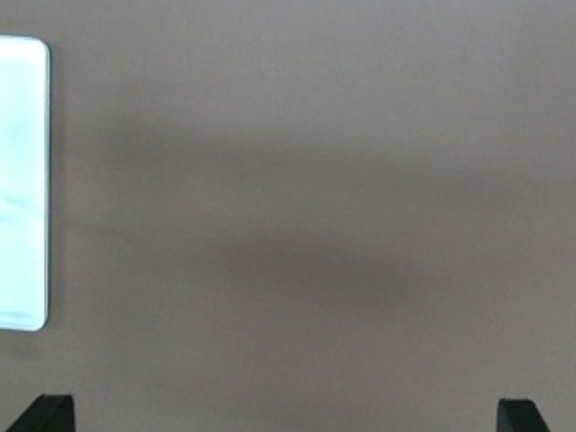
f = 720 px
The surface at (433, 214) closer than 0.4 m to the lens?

No

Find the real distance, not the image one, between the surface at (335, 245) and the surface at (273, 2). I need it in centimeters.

19.8 cm

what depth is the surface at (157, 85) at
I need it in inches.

21.8 in

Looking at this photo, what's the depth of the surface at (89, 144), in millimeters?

571 mm

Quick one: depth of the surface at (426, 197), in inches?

22.1 in

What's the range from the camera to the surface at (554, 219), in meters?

0.559 m

